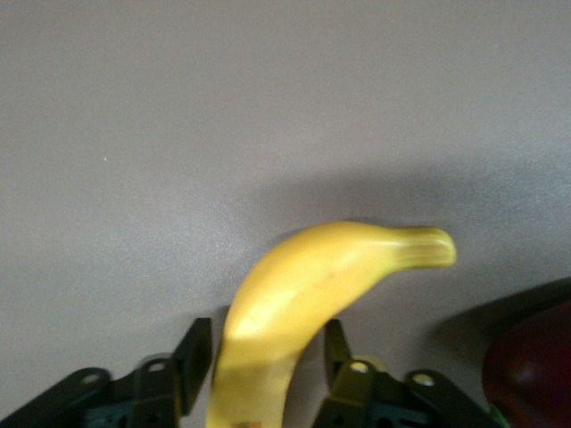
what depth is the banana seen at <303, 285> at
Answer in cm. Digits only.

13.9

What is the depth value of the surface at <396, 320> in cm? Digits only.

16.3

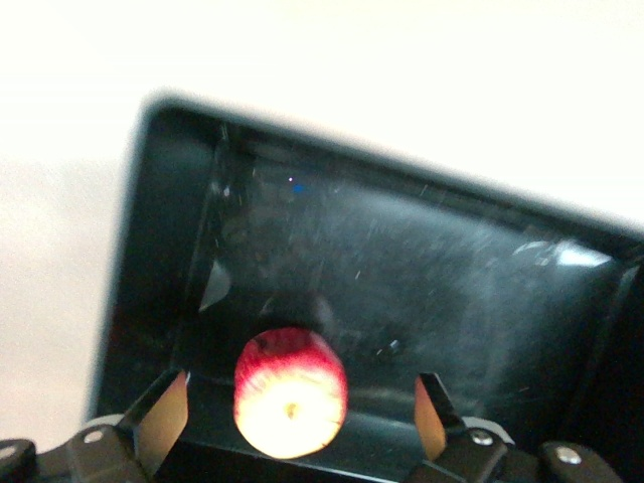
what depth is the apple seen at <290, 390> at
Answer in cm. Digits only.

22.1

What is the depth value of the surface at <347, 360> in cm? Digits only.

27.8

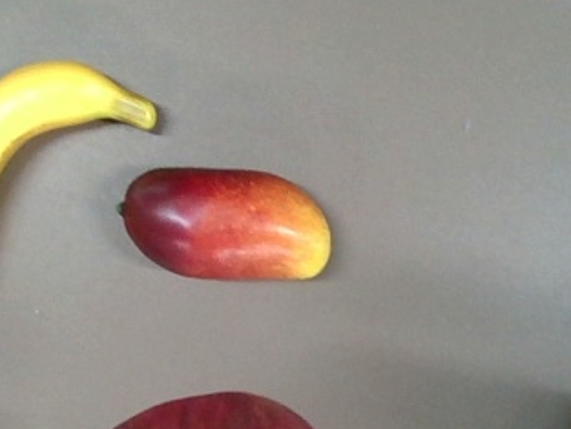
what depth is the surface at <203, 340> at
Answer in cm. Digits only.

44.5

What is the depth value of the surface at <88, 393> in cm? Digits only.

44.0

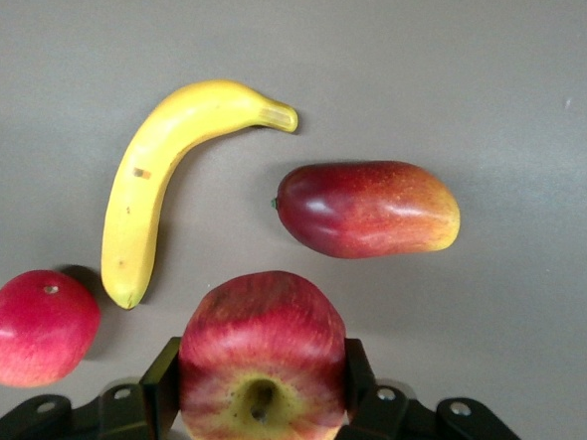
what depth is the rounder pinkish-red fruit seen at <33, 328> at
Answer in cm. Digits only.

24.4

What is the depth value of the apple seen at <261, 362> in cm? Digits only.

13.0

